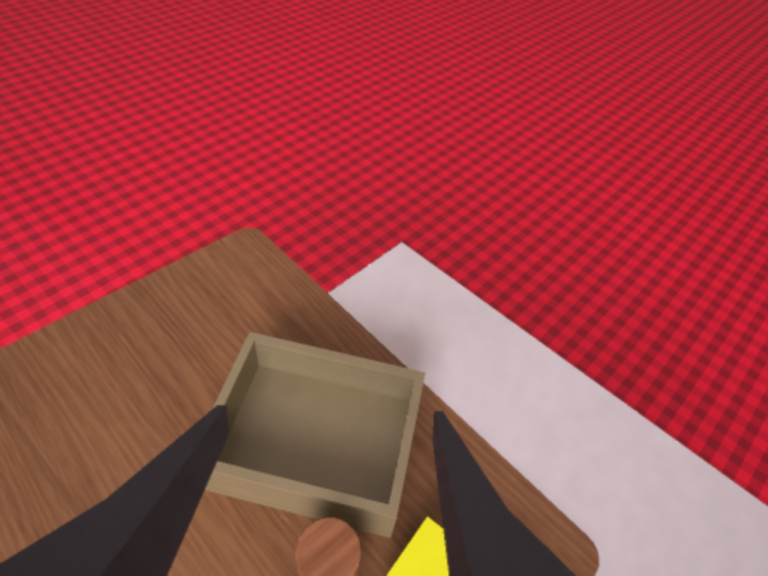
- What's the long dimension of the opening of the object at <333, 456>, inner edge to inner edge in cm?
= 11.9
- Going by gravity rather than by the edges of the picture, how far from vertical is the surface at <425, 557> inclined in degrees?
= 90
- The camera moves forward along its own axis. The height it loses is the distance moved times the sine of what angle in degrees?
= 49
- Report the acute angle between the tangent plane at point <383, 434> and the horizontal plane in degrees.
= 0
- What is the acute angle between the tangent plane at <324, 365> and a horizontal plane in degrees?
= 89
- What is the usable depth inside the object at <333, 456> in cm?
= 3.4
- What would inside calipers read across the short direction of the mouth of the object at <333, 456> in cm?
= 9.1
